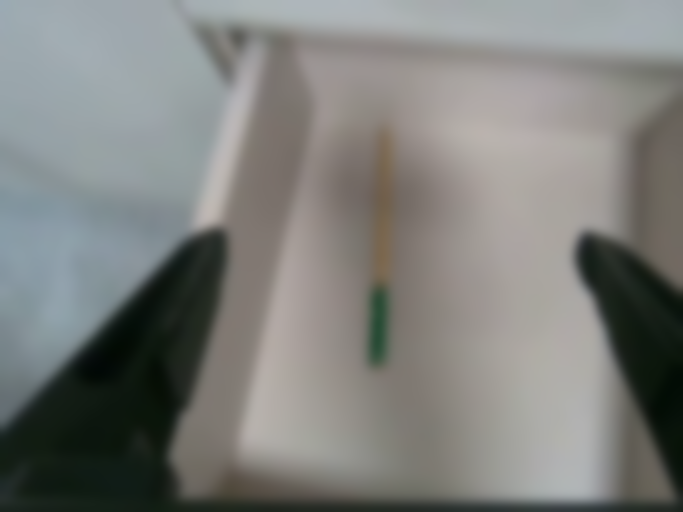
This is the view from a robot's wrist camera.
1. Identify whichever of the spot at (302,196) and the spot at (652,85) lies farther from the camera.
the spot at (302,196)
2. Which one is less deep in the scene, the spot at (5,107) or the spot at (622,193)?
the spot at (622,193)
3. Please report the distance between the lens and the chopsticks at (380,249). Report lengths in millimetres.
about 437 mm
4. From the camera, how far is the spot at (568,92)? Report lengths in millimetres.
about 355 mm
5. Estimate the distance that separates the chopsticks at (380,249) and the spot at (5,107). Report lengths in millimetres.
about 395 mm
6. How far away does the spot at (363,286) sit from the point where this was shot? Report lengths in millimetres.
about 434 mm
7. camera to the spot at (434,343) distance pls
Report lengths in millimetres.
about 411 mm
